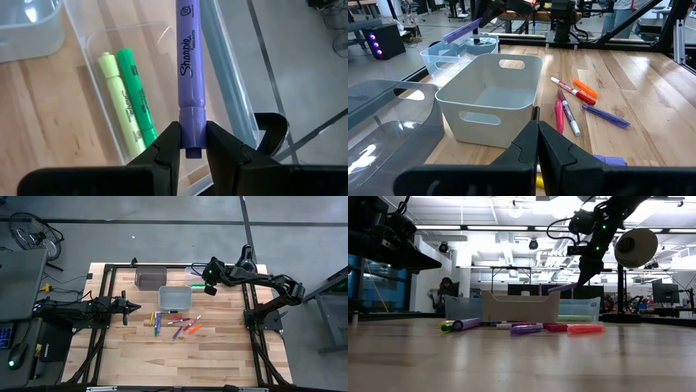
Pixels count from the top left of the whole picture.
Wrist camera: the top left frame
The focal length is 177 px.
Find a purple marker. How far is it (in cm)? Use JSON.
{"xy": [188, 65], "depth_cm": 10.4}
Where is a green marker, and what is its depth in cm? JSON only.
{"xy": [136, 92], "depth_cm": 19.6}
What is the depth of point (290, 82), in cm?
161.2
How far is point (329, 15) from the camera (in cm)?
199.8
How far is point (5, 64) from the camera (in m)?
0.165
